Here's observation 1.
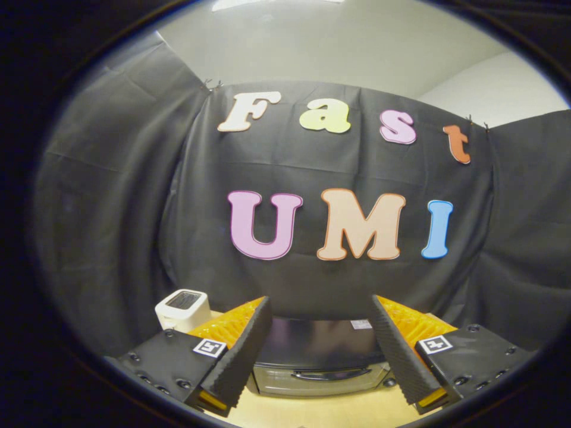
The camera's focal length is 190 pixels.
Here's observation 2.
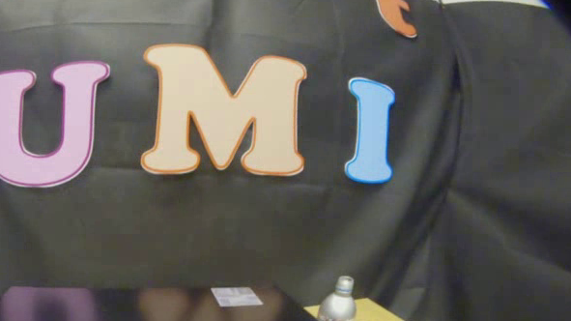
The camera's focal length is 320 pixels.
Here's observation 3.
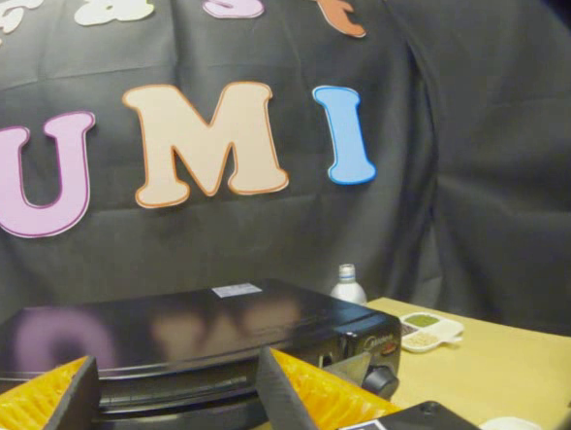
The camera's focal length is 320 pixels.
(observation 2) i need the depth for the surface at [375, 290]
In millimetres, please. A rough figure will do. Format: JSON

{"estimate_mm": 851}

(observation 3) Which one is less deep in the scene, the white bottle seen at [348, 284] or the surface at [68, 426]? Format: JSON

{"estimate": "surface at [68, 426]"}

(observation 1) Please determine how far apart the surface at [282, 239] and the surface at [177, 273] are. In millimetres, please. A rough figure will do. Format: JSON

{"estimate_mm": 546}

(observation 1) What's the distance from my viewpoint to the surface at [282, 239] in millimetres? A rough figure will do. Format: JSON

{"estimate_mm": 742}

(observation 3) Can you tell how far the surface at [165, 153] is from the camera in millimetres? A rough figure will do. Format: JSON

{"estimate_mm": 637}

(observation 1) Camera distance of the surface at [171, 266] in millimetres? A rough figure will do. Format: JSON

{"estimate_mm": 777}

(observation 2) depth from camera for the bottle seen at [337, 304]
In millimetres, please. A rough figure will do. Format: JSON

{"estimate_mm": 435}

